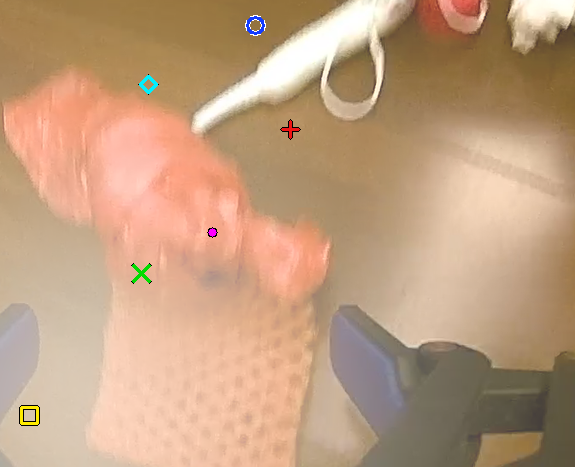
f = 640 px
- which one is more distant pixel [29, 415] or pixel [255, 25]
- Pixel [255, 25] is the more distant one.
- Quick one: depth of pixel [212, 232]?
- 8.6 in.
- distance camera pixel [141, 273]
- Depth: 8.9 in.
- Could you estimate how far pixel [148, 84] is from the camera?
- 12.9 in.
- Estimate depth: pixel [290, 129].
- The camera is 12.1 in from pixel [290, 129].
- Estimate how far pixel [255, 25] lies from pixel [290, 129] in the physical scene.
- Straight line: 2.8 in.
